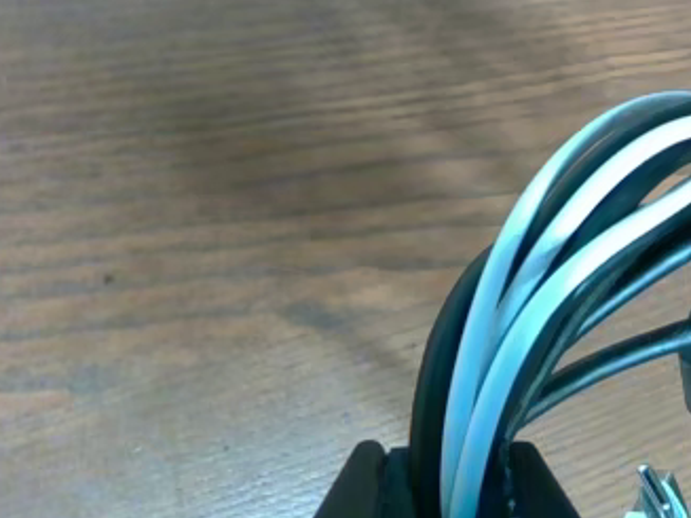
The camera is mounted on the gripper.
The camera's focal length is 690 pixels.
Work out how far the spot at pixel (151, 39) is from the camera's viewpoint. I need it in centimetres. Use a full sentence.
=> The spot at pixel (151, 39) has a depth from the camera of 29.0 cm.
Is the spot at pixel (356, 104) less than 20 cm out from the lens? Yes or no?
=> no
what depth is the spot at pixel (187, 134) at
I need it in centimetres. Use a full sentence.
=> The spot at pixel (187, 134) sits 28.5 cm from the camera.
